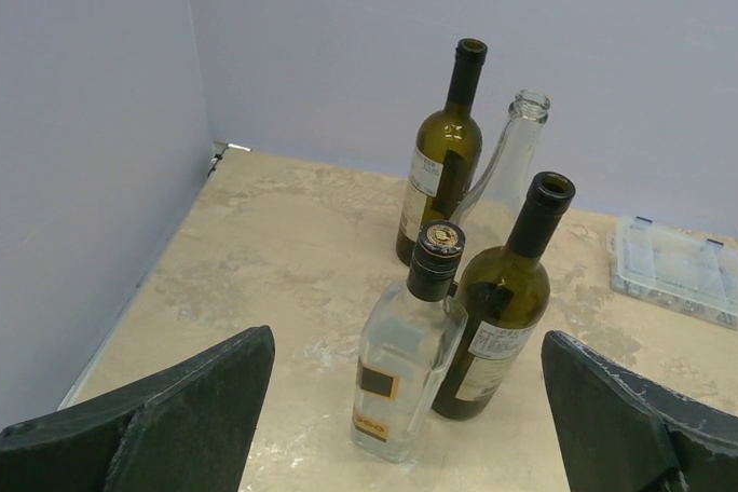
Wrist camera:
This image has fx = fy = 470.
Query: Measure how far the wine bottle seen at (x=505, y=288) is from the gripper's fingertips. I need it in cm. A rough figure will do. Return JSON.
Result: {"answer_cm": 22}
